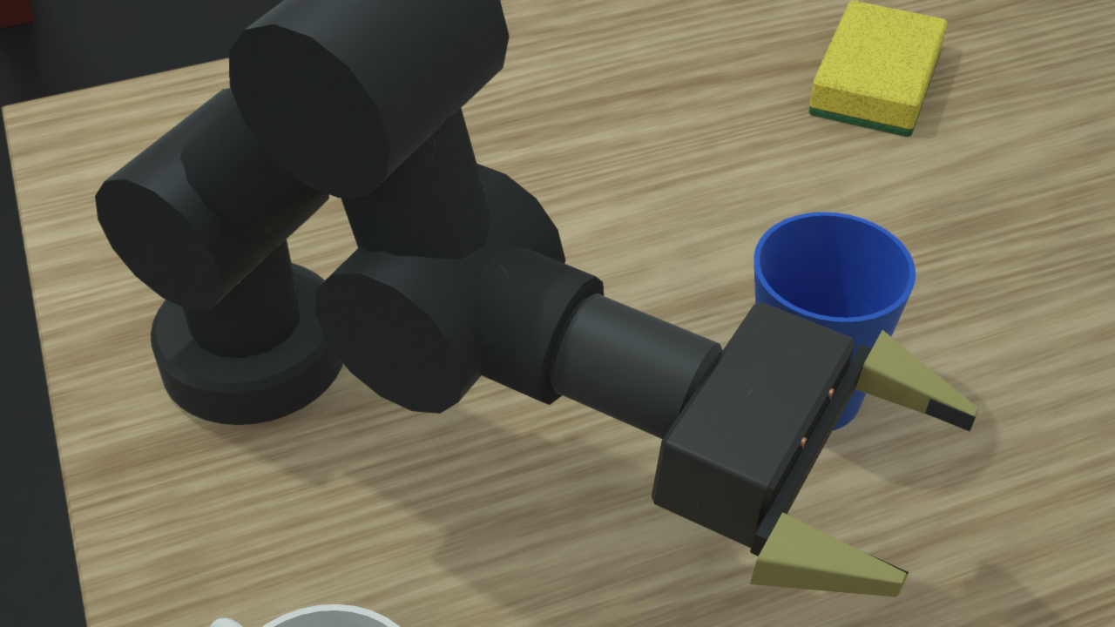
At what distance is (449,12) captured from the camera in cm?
56.2

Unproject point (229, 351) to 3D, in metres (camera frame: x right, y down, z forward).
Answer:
(-0.183, 0.021, 0.755)

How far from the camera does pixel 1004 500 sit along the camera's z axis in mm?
729

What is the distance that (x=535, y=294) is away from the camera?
0.599m

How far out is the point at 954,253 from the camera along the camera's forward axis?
0.866m

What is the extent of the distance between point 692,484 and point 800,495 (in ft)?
0.629

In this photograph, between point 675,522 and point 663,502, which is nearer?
point 663,502

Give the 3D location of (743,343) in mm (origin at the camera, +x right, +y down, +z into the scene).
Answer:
(82, 13, 600)

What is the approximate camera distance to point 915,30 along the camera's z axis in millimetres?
992

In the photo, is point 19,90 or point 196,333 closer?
point 196,333

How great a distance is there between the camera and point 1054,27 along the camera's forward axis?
1.047m

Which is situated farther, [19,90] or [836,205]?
[19,90]

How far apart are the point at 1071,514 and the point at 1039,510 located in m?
0.017

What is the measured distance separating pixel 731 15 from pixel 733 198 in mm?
222

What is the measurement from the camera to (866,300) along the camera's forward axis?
29.79 inches

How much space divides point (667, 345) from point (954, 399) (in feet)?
0.434

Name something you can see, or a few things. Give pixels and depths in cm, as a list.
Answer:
- sponge (878,68): 95.9 cm

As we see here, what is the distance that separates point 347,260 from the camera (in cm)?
60.9
